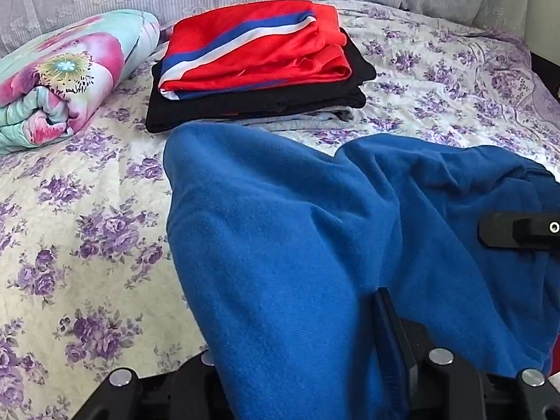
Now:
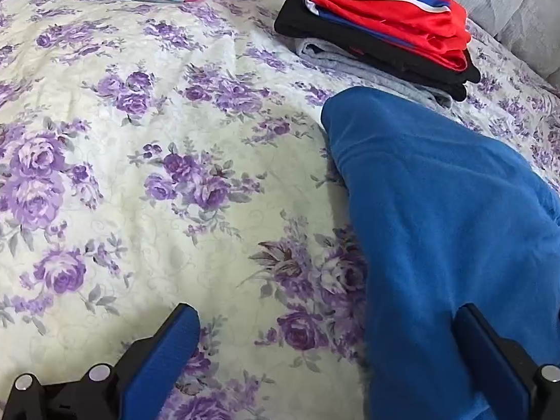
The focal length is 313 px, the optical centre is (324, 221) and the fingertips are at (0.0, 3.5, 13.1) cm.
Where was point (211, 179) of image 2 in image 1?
[107, 332]
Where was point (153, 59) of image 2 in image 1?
[51, 228]
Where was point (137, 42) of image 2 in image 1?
[35, 217]
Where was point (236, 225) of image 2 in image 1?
[127, 366]
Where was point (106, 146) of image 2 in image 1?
[38, 331]
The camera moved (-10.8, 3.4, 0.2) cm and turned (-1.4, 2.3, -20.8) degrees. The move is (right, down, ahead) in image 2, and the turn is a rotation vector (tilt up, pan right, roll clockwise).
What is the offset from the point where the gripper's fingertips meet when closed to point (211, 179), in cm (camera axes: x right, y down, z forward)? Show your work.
Same point in image 1: (107, 332)
Lens distortion: too large to triangulate
Depth: about 15.1 cm
Right of the camera: about -5.8 cm
Down from the camera: about -2.1 cm
From the fingertips = (right, down, depth) - fingertips = (-5.8, -2.1, 15.1) - (0.0, 3.5, 13.1) = (-5.8, -5.6, 2.0) cm
Between the fingers? no
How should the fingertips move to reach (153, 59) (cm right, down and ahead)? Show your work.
Same point in image 1: (51, 228)
Lens distortion: too large to triangulate
Depth: about 18.4 cm
Right of the camera: about -12.7 cm
Down from the camera: about -12.1 cm
From the fingertips = (right, down, depth) - fingertips = (-12.7, -12.1, 18.4) - (0.0, 3.5, 13.1) = (-12.7, -15.6, 5.3) cm
Between the fingers? no
